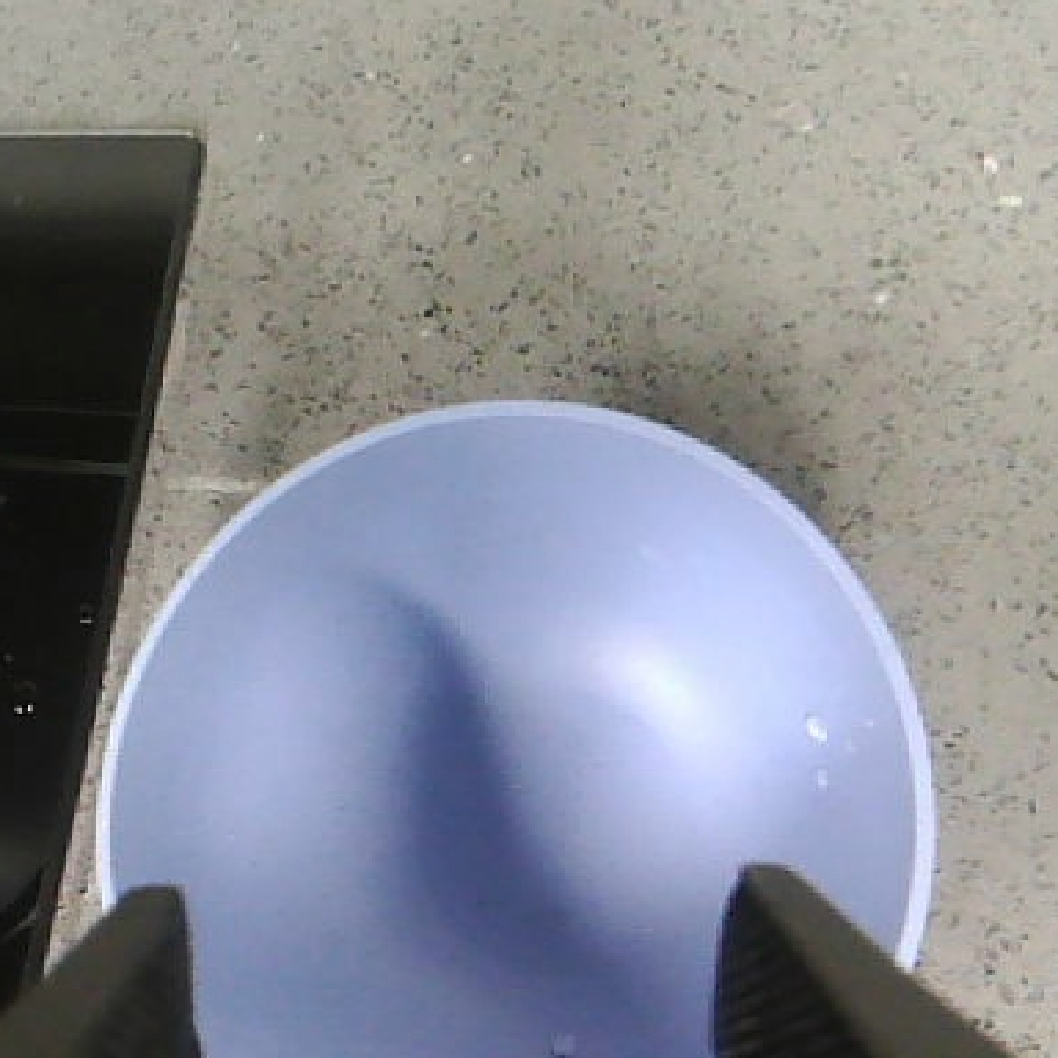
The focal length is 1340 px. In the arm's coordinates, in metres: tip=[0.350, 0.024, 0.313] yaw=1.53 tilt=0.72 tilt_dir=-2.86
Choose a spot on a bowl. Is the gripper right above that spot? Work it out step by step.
Bowl: at (519, 670)
Where the gripper would land: (686, 1008)
Error right in the picture ~ -0.032 m
Error up in the picture ~ 0.074 m
Picture right, in the arm's axes = (cos(yaw), sin(yaw)) = (cos(1.53), sin(1.53)) = (0.041, 0.999)
Picture up, in the arm's axes = (-sin(yaw), cos(yaw)) = (-0.999, 0.041)
Move = error right * picture right + error up * picture up = -0.032 * (0.041, 0.999) + 0.074 * (-0.999, 0.041) = (-0.075, -0.029) m
Target = tip + move = (0.350, 0.024) + (-0.075, -0.029) = (0.275, -0.005) m
Length of the move = sqrt((-0.075)**2 + (-0.029)**2) = 0.080 m
Lined up (within 0.02 m)? 0.080 >= 0.02, so no
